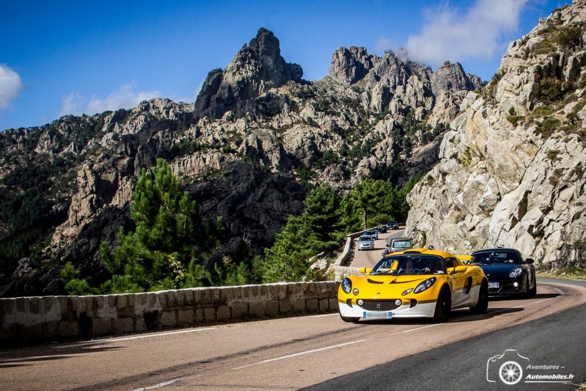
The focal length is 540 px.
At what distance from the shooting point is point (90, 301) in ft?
31.6

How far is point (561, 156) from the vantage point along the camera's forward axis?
40656 millimetres

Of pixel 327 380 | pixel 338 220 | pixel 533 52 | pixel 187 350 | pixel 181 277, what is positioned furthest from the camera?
pixel 338 220

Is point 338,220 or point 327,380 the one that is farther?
point 338,220

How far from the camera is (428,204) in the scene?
72938 mm

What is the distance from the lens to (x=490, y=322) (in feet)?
35.2

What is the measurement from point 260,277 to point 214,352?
28.7 m

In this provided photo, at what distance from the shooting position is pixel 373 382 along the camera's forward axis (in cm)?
566

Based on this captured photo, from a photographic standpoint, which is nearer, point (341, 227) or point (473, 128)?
point (473, 128)

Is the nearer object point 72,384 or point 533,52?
point 72,384

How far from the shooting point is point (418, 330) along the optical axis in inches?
390

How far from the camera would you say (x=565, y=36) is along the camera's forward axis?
54.6m

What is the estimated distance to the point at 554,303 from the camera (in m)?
14.5

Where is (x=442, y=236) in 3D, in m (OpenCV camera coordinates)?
(16.06, 4.42, 58.16)

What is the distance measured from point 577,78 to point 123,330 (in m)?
52.8

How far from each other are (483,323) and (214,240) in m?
24.0

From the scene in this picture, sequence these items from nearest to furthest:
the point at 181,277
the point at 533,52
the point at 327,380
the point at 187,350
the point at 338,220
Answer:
the point at 327,380, the point at 187,350, the point at 181,277, the point at 533,52, the point at 338,220

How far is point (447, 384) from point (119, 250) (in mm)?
26941

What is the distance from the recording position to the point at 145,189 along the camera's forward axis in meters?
32.3

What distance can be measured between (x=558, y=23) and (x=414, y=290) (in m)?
61.3

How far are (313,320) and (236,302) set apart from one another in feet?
6.07

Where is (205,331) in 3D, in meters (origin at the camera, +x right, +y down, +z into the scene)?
(-1.73, 2.69, 10.74)

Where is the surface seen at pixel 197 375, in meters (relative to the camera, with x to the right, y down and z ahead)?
(-1.09, 2.07, 6.22)
